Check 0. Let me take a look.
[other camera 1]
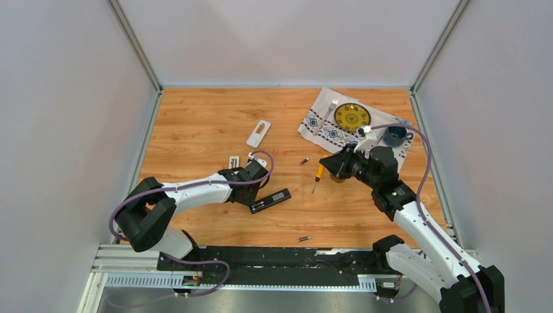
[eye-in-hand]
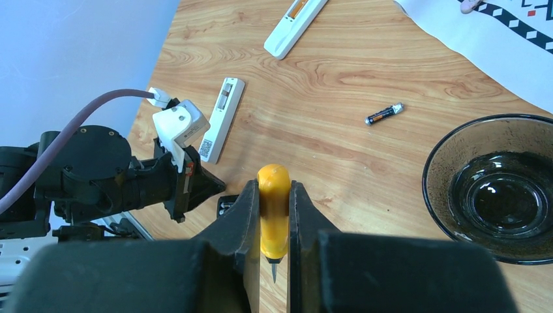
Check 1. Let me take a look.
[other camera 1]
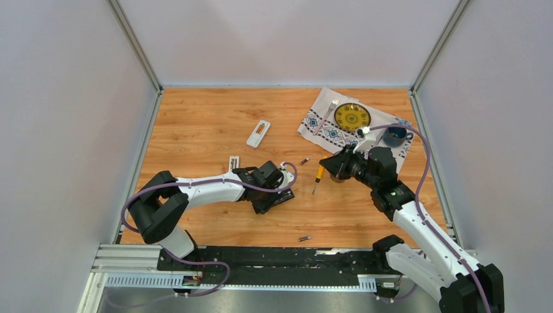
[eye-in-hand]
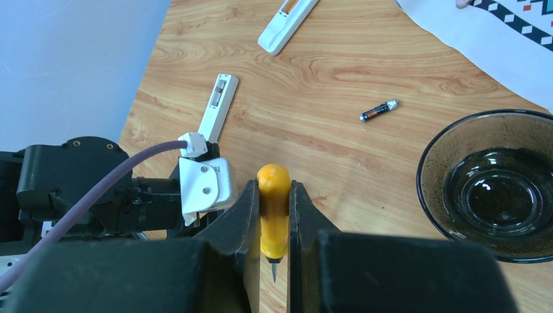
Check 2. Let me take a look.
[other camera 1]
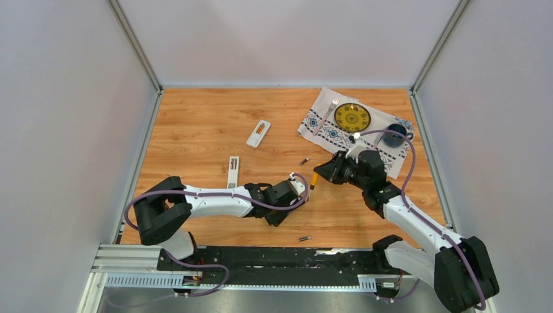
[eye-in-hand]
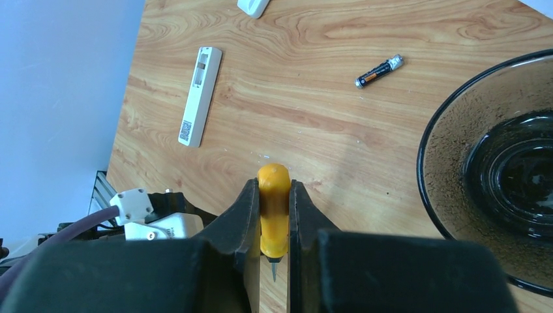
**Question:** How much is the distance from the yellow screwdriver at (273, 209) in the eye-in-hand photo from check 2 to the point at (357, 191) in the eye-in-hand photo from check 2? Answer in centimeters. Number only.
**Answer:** 13.9

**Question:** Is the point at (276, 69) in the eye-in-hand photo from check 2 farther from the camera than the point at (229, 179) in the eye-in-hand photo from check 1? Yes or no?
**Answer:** yes

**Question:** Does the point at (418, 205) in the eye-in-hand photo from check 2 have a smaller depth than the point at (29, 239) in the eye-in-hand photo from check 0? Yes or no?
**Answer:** yes

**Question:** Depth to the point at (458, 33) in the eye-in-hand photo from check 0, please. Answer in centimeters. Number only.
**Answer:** 28.2

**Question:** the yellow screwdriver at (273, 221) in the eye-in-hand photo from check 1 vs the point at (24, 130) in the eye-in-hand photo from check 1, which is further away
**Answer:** point at (24, 130) in the eye-in-hand photo from check 1

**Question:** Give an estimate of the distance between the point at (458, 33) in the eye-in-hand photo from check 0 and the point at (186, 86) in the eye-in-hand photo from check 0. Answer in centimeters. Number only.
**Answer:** 49.2

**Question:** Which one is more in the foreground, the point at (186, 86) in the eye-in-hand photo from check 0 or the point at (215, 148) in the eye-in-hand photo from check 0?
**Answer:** point at (215, 148) in the eye-in-hand photo from check 0

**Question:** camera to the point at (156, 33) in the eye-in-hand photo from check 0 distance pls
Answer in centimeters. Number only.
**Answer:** 73.9

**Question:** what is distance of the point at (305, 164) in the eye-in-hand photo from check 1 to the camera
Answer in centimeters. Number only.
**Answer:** 35.5

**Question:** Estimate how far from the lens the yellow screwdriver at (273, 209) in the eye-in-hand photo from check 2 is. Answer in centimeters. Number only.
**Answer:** 13.3

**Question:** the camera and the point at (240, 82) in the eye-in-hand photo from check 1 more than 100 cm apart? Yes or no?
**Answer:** no

